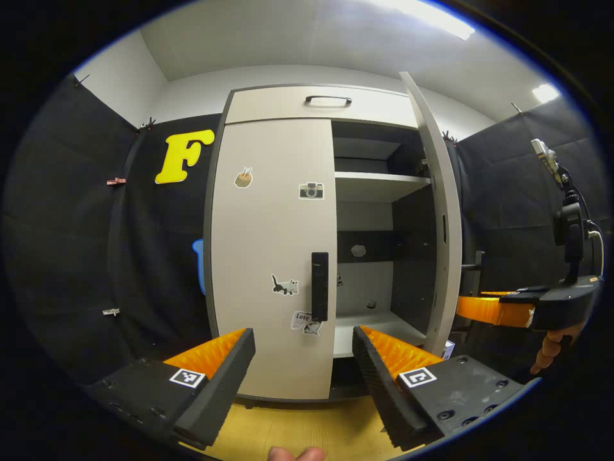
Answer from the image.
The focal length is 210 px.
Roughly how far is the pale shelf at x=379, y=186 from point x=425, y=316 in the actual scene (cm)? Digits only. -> 40
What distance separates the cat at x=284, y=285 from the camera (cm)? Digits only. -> 39
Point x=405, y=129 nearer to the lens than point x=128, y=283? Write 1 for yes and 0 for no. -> 1
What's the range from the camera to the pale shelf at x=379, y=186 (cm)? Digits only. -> 50
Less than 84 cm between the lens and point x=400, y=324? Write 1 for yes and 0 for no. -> 1
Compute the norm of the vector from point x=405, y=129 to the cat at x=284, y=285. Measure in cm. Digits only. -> 52
